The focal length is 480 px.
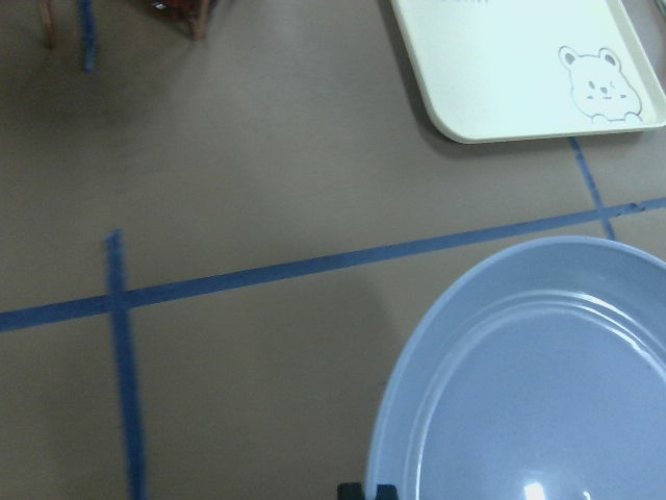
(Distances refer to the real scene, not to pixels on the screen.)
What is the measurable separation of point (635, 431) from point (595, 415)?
20 millimetres

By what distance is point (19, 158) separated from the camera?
27.0 centimetres

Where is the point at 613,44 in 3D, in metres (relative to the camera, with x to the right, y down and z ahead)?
(0.296, -0.220, 0.509)

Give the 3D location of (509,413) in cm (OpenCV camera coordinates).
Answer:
(7.1, 6.4, 19.5)

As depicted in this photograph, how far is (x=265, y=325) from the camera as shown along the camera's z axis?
11.49 inches

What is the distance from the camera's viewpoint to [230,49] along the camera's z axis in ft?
1.119

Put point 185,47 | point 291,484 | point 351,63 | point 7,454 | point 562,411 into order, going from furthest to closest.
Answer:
1. point 351,63
2. point 185,47
3. point 291,484
4. point 7,454
5. point 562,411

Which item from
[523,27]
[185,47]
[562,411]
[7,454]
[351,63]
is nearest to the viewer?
[562,411]

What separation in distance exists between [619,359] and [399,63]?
280 mm

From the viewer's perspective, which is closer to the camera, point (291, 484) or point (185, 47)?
point (291, 484)

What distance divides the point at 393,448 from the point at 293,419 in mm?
124

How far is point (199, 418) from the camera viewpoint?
26.4 cm

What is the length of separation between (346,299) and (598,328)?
149 mm

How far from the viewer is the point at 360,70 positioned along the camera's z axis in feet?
1.238

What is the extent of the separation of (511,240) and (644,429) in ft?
0.637

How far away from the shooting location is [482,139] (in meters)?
0.385

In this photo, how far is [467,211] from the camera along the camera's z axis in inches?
14.73

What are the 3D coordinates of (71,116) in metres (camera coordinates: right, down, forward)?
(-0.156, -0.081, 0.287)

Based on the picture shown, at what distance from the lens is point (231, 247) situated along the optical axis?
298mm

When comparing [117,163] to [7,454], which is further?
[117,163]

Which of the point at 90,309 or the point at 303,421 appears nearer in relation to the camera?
the point at 90,309

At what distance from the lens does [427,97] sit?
381 millimetres

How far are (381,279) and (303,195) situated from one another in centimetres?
7.8
